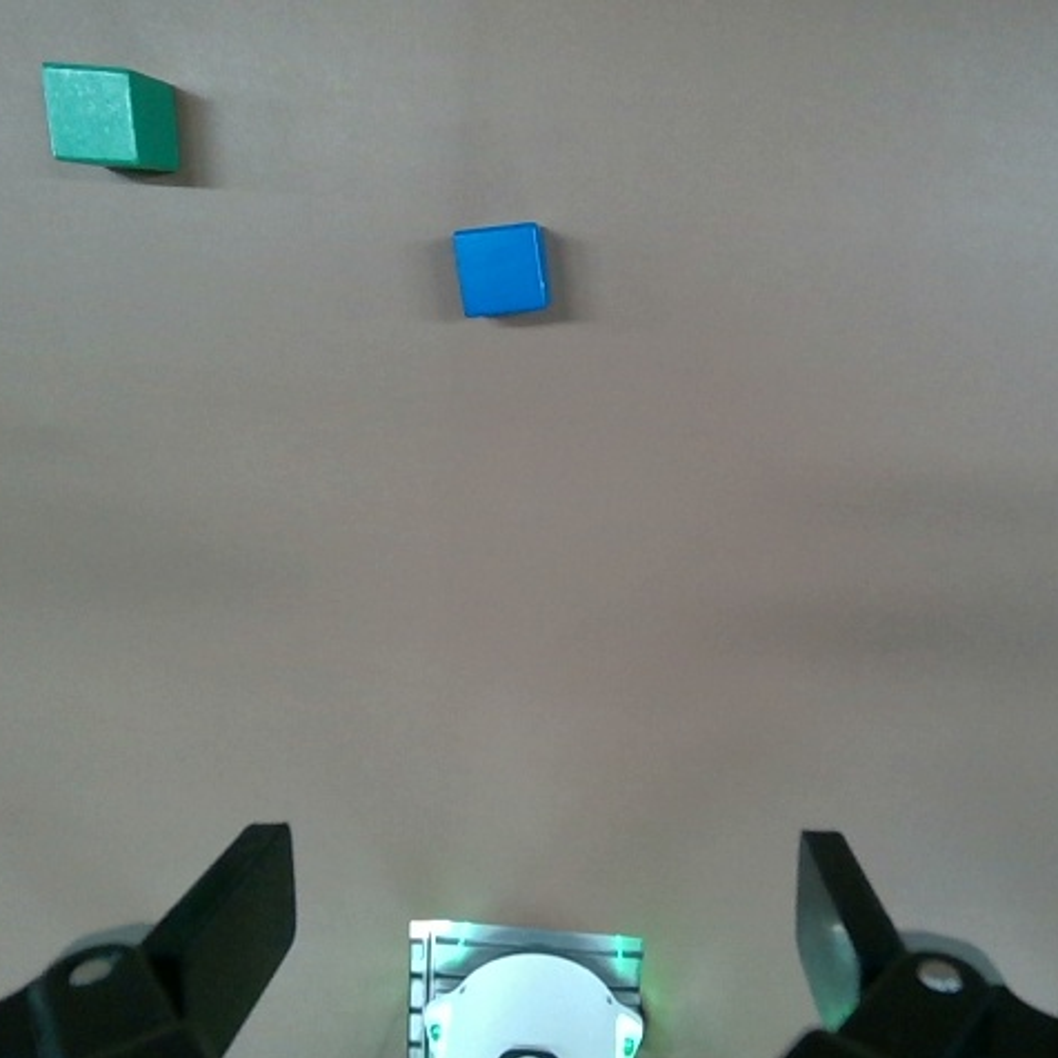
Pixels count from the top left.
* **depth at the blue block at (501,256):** 50 cm
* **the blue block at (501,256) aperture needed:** 5 cm
